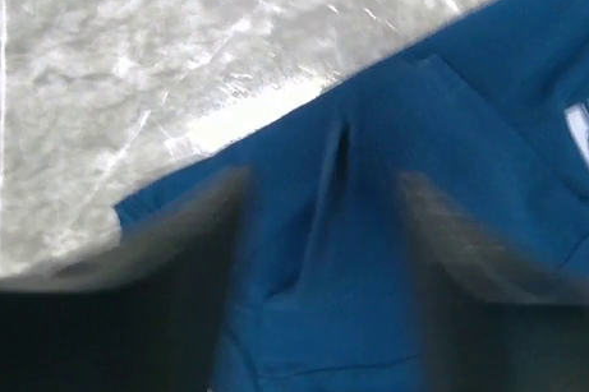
Measured sideways from the fingers, the position of the fabric at (x=470, y=106) is 7.4 cm to the right.
Along where the gripper points, the separation between its tips and the fabric at (x=470, y=106) is 10.1 cm.
